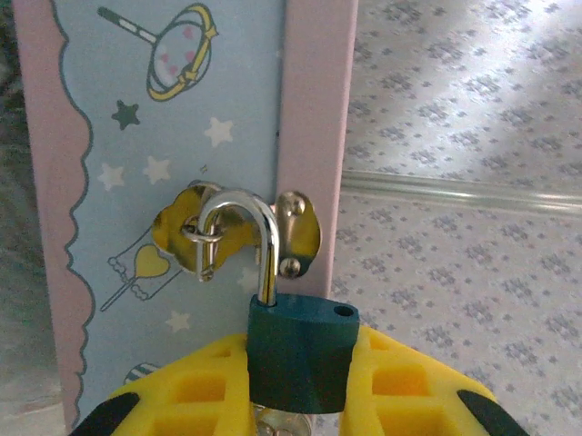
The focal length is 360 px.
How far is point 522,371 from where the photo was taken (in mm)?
574

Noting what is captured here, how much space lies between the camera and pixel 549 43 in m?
0.474

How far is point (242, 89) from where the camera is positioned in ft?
0.263

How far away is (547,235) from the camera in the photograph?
68.4 cm

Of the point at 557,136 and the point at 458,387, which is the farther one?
the point at 557,136

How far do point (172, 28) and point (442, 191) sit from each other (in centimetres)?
75.9

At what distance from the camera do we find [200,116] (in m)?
0.082

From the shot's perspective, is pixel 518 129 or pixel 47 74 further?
pixel 518 129

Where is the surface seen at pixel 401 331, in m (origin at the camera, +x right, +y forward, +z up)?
(0.197, 0.638, -0.205)

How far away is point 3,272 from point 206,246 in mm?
83

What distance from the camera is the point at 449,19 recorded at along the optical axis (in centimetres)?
47.4

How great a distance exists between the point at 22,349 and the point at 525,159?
76.8cm

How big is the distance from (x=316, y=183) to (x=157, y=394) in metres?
0.053

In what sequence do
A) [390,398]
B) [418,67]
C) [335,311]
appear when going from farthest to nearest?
[418,67], [335,311], [390,398]

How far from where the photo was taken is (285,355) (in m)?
0.074

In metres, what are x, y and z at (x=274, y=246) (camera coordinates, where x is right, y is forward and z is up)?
(-0.004, 0.080, -0.006)

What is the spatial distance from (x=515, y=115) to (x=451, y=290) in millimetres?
323

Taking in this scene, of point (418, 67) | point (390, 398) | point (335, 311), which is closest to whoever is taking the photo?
point (390, 398)

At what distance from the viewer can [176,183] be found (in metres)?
0.086

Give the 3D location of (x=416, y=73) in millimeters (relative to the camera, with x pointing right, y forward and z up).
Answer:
(194, 553, 228)

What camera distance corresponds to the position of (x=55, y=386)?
14.2 cm

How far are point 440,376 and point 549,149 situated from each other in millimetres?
720

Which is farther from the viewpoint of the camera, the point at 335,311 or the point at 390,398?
the point at 335,311
